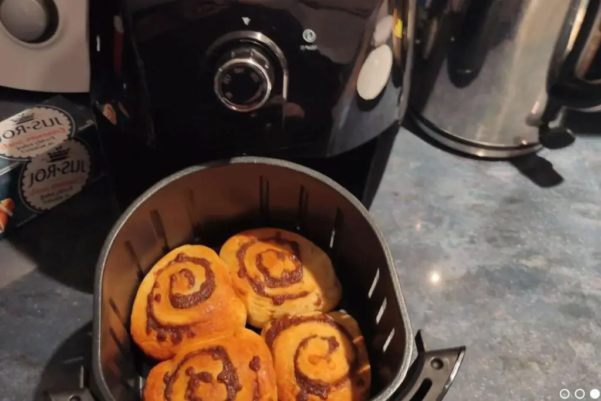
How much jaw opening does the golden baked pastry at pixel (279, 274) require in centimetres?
7.7 centimetres.
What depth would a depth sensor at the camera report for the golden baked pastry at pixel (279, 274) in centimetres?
67.9 centimetres.
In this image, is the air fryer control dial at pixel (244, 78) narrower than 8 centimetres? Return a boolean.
True
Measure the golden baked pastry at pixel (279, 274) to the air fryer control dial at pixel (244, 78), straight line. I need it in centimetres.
16.7 centimetres.
